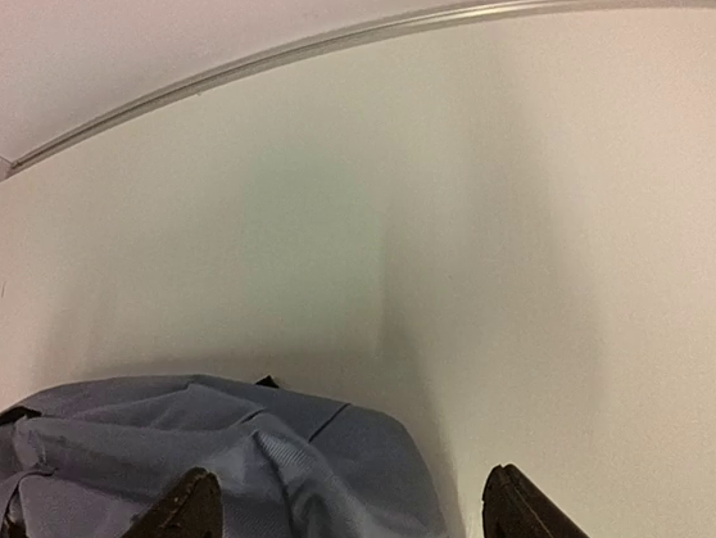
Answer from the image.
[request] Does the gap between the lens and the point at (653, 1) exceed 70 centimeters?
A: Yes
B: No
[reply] B
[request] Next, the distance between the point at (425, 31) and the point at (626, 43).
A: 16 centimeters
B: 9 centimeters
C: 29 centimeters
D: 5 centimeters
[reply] A
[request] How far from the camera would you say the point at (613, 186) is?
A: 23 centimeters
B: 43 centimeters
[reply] A
